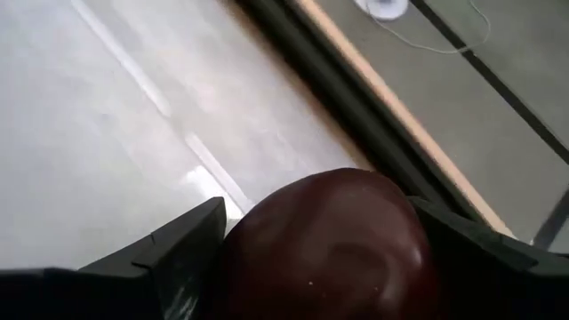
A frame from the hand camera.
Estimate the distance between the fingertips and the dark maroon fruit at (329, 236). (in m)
0.035 metres
